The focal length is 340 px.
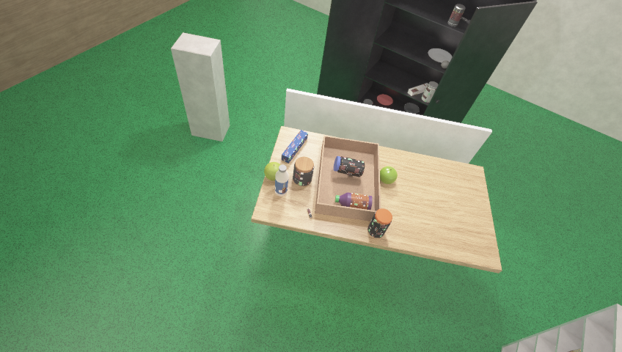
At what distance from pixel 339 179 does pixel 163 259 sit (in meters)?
1.24

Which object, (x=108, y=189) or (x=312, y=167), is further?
(x=108, y=189)

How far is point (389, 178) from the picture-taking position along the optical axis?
1503 mm

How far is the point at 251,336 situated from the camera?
6.094 feet

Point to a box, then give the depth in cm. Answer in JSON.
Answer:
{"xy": [294, 146], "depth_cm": 158.1}

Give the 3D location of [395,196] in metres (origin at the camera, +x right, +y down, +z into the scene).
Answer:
(0.376, 0.093, 1.520)

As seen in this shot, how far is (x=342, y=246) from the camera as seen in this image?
224.1 centimetres

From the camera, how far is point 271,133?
9.108ft

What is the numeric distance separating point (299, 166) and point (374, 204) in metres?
0.36

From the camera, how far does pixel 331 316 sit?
1966 millimetres

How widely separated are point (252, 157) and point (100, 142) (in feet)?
3.68

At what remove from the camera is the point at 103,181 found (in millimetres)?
2333

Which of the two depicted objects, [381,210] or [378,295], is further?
[378,295]

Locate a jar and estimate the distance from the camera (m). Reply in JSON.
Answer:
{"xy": [303, 171], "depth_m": 1.414}

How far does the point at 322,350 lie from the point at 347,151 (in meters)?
1.09

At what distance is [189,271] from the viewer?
79.92 inches

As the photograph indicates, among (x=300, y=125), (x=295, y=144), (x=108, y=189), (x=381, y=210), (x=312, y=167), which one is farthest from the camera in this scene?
(x=108, y=189)

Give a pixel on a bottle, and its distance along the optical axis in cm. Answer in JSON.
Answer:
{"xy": [355, 200], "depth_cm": 140.3}

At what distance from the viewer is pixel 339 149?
5.406 ft

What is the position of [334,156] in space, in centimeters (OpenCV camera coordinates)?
(10.9, -9.2, 161.8)
